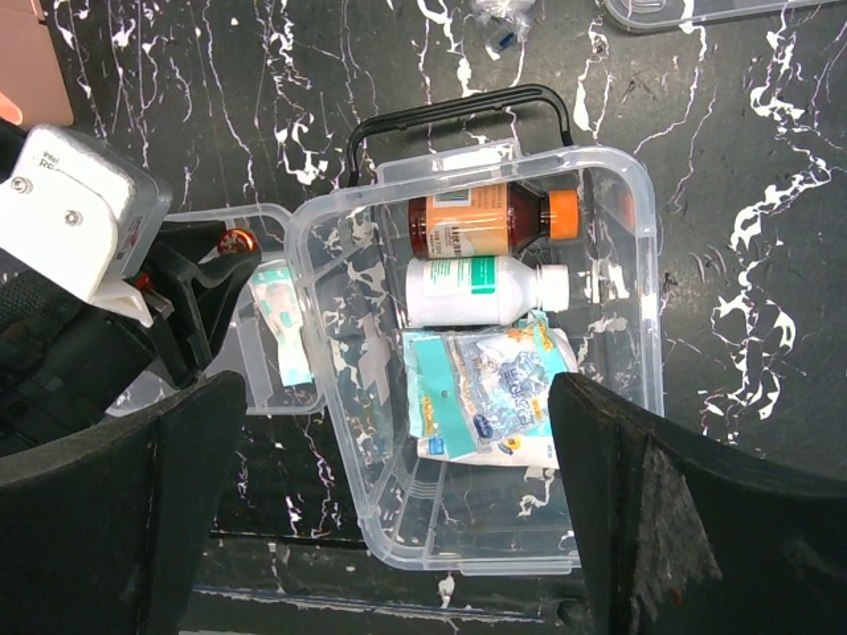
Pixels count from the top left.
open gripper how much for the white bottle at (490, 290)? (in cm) Close to 4.2cm.
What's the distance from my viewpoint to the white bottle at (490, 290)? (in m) The white bottle at (490, 290) sits about 0.315m away.
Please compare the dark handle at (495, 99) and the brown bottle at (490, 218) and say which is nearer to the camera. Looks like the dark handle.
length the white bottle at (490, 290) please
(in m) About 0.101m.
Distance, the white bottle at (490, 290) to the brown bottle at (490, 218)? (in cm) They're about 4.3cm apart.
